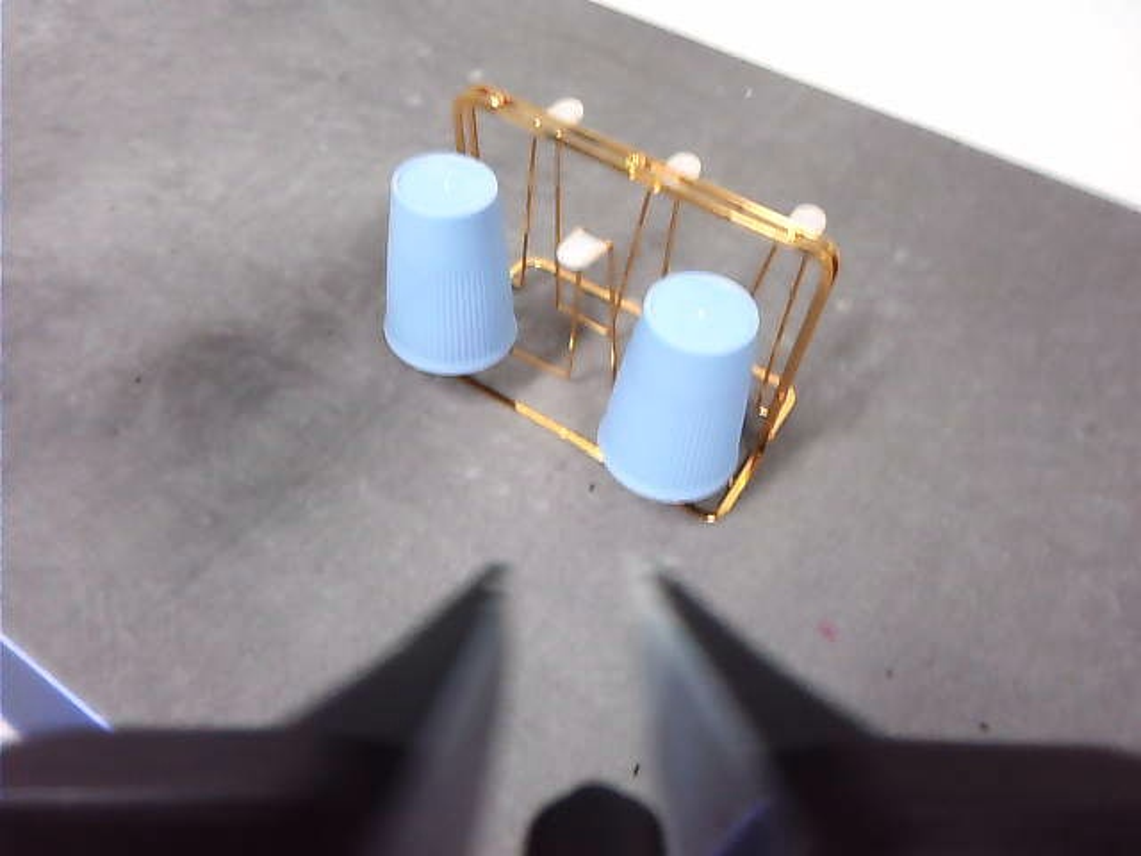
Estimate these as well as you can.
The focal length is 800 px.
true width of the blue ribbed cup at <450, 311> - 6cm
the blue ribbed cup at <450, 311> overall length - 12cm
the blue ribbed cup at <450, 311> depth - 43cm
